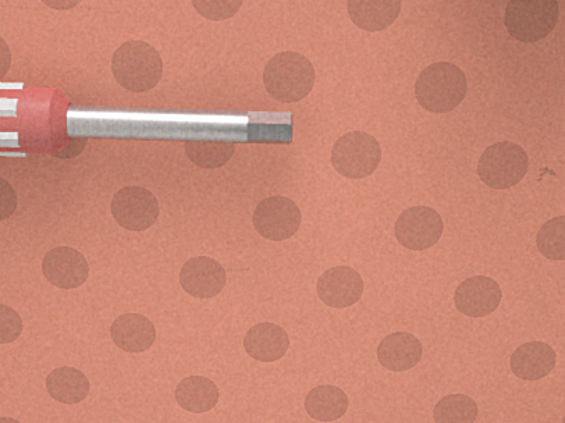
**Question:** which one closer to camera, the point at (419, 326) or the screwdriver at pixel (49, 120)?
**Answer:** the screwdriver at pixel (49, 120)

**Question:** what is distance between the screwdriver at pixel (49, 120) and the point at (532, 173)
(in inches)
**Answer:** 4.4 inches

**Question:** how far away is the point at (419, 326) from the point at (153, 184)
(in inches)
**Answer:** 3.0 inches

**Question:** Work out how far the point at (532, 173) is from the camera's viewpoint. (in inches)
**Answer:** 8.2 inches

